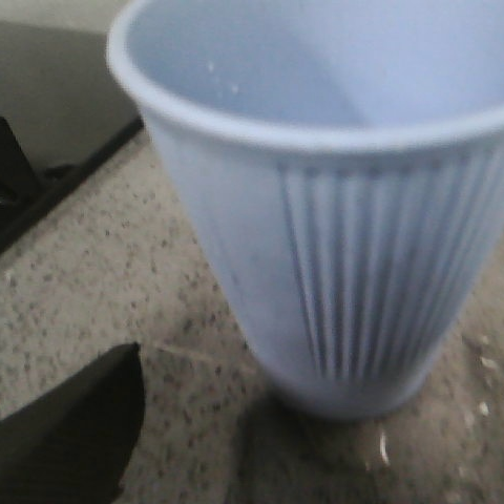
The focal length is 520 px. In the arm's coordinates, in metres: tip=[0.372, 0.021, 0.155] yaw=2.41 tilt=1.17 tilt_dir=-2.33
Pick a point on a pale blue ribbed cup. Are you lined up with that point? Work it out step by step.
Pale blue ribbed cup: pixel (349, 146)
Spot straight below the gripper: (341, 381)
Gap right in the picture ≈ -0.003 m
Gap up in the picture ≈ -0.008 m (measured parallel to the ground, though from here the point appears above the landing spot)
Picture right, in the arm's axes = (cos(yaw), sin(yaw)) = (cos(2.41), sin(2.41)) = (-0.744, 0.668)
Picture up, in the arm's axes = (-sin(yaw), cos(yaw)) = (-0.668, -0.744)
Move = gap right × picture right + gap up × picture up = -0.003 × (-0.744, 0.668) + (-0.008) × (-0.668, -0.744) = (0.008, 0.004) m
Goal = tip + move = (0.372, 0.021) + (0.008, 0.004) = (0.380, 0.025) m
Distance to move = √(0.008² + 0.004²) = 0.009 m
Lined up (within 0.02 m)? 0.009 < 0.02, so yes
